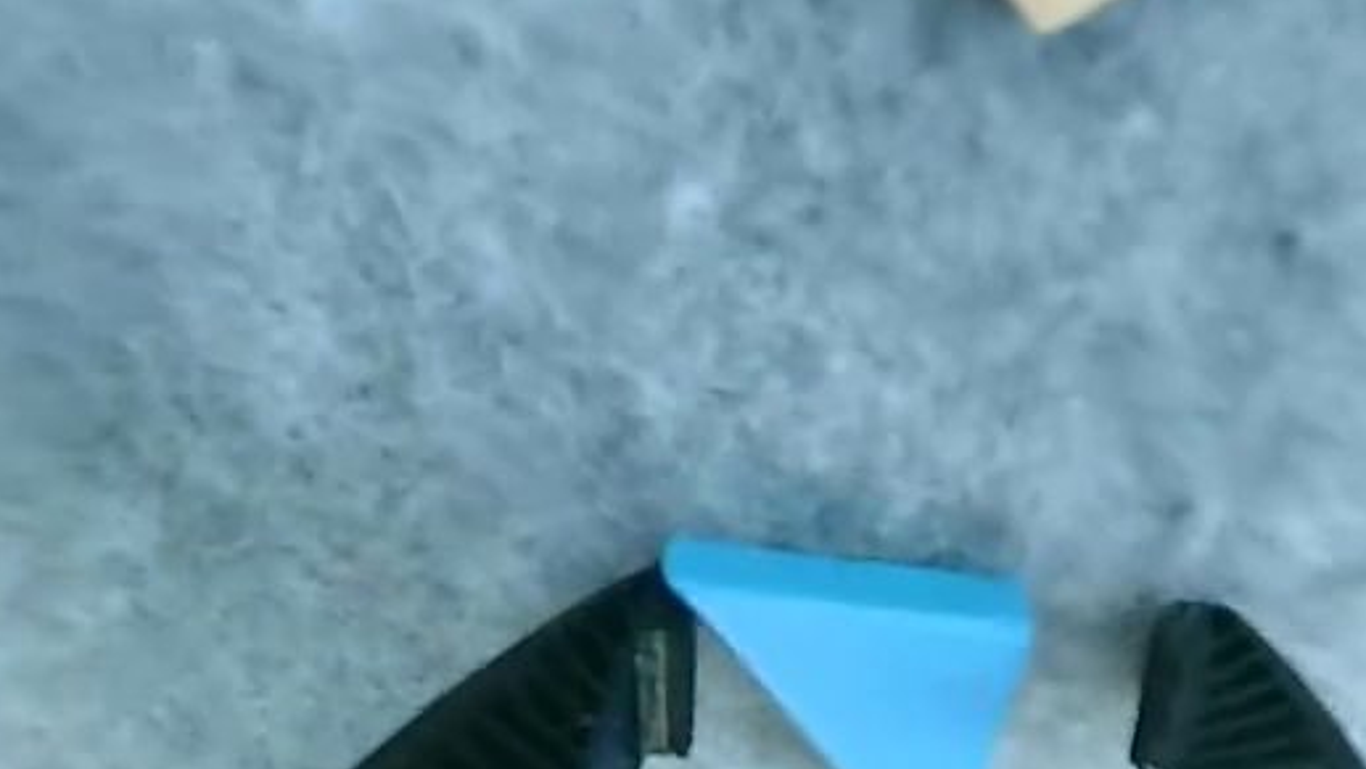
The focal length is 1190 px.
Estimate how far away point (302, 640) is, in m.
0.12
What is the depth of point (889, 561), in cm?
11.2
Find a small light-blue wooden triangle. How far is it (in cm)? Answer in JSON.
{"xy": [881, 667], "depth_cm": 11.0}
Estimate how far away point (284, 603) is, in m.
0.12
